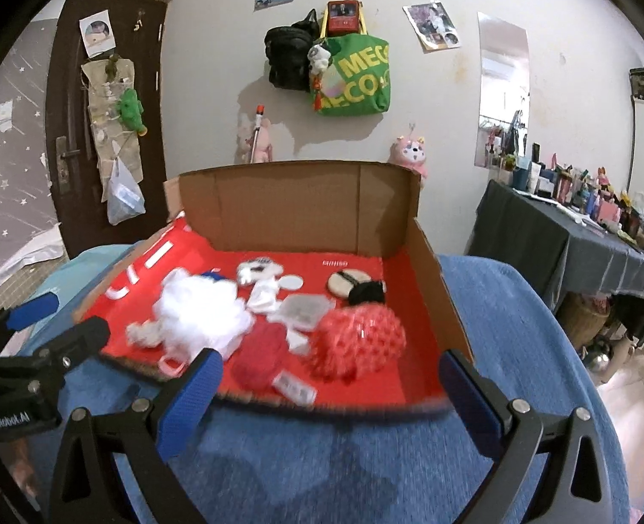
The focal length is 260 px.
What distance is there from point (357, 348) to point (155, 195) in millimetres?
1603

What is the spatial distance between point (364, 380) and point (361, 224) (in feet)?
0.725

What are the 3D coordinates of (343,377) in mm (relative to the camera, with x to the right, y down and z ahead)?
(18, 96, 202)

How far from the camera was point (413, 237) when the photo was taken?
0.314m

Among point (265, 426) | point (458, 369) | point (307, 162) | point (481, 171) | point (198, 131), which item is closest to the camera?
point (458, 369)

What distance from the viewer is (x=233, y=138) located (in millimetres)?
1219

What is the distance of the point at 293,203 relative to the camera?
1.180 feet

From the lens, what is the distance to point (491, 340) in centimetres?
23.1

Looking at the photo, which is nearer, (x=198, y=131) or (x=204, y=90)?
(x=204, y=90)

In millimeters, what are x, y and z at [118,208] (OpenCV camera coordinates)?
(-968, -268, 942)

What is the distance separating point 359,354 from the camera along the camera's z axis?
18.5 centimetres

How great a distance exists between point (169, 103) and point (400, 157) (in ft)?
4.428

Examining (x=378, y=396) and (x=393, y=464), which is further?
(x=378, y=396)

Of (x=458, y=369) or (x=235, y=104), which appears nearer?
(x=458, y=369)

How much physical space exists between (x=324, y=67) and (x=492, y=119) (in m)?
0.817

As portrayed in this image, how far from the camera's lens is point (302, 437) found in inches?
6.24

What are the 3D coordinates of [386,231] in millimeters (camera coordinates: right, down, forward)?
(91, -43, 360)

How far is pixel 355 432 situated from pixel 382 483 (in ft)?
0.151

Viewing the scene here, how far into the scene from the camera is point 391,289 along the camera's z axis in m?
0.310

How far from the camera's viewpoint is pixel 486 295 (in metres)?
0.302

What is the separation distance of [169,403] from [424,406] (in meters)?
0.140

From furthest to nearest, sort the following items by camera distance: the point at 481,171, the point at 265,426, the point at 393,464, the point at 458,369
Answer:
1. the point at 481,171
2. the point at 265,426
3. the point at 393,464
4. the point at 458,369

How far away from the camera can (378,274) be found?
1.126ft
